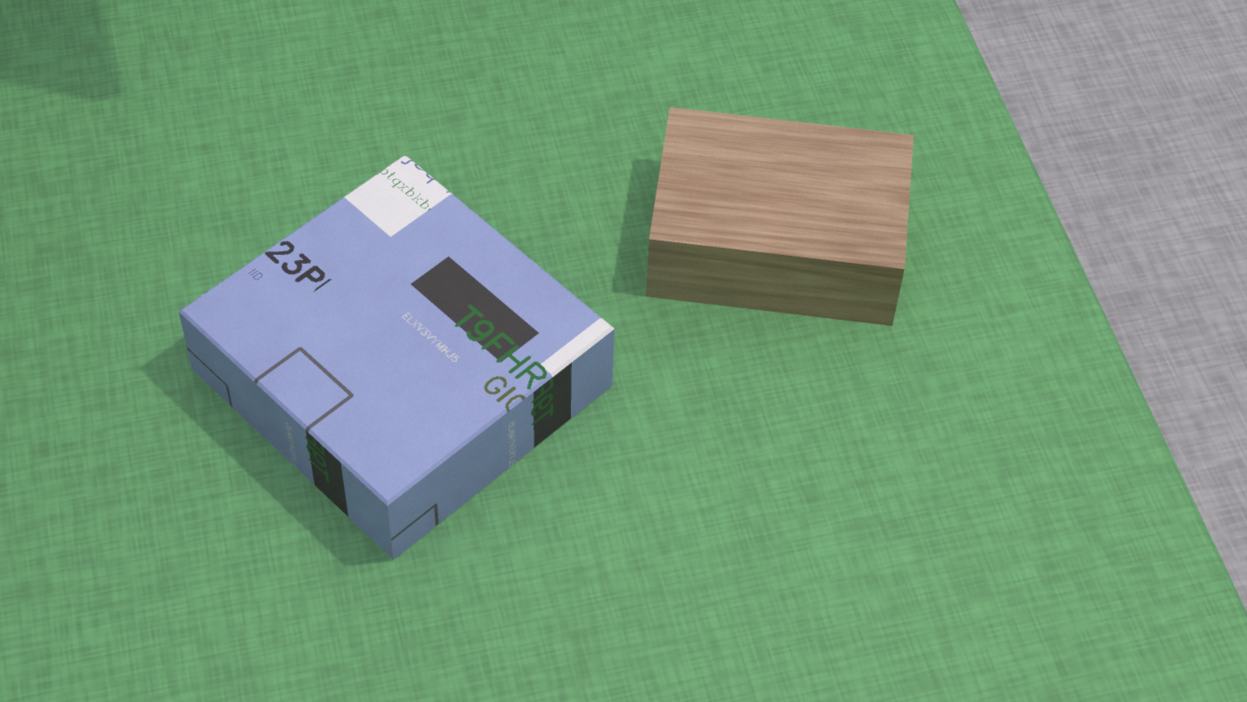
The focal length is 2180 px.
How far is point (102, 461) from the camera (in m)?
0.60
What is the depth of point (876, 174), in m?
0.63
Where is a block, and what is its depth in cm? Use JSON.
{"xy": [780, 216], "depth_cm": 62.2}
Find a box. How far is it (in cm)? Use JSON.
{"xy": [399, 353], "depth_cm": 58.8}
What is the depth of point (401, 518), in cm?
57.1
